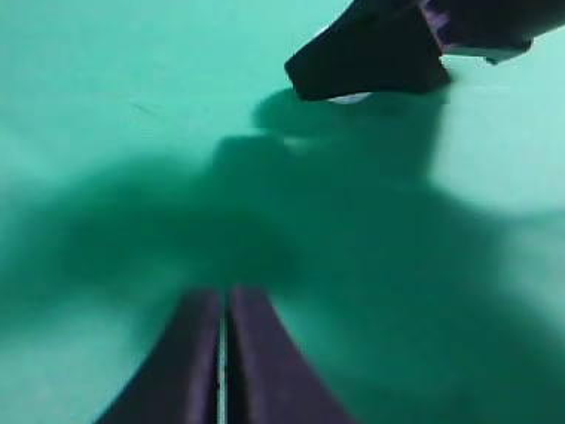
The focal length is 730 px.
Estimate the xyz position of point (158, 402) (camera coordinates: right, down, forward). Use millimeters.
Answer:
(-14, 21, 84)

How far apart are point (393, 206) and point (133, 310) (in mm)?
120

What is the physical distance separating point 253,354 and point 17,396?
18.3cm

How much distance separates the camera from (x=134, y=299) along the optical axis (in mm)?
279

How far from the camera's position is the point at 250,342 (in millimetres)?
99

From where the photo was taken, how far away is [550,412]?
0.266 m

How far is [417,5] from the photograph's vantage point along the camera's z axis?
11.07 inches

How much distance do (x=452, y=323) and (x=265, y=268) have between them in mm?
73

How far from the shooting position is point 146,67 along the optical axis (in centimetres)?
36.8

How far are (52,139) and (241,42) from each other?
0.118 meters

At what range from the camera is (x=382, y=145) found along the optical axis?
34.4cm

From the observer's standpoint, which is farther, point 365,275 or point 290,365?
point 365,275

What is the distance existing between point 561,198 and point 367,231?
86 mm

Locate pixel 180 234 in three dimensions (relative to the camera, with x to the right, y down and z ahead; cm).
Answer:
(-4.2, 0.9, 30.1)

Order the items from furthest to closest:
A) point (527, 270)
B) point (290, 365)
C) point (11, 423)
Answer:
point (527, 270)
point (11, 423)
point (290, 365)

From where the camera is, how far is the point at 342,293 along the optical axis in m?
0.292

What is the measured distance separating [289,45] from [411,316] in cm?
17.0

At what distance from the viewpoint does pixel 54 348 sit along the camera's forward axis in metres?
0.262

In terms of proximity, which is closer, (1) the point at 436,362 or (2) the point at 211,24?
(1) the point at 436,362

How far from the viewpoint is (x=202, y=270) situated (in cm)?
29.2

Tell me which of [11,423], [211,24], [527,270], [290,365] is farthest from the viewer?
[211,24]

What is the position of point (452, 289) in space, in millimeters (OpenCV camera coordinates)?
(65, 29, 296)
